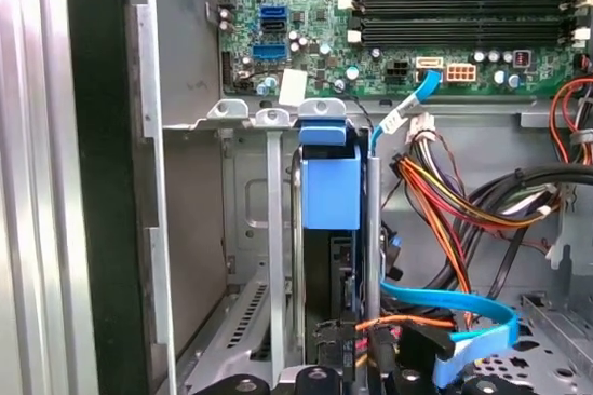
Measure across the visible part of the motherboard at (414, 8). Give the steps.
Physical size ≈ 24.1 cm
Endpoints: (217, 8), (591, 8)
Size in the image = 591 − 217 = 374 px
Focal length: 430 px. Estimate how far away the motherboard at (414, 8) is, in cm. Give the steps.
Distance = focal length × physical size ÷ size in the image = 430 × 24.1 ÷ 374 = 27.7 cm
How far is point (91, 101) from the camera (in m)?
0.144
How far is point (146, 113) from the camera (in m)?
0.150
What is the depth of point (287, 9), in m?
0.290
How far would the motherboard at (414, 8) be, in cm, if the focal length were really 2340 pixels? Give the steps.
Distance = focal length × physical size ÷ size in the image = 2340 × 24.1 ÷ 374 = 150.8 cm
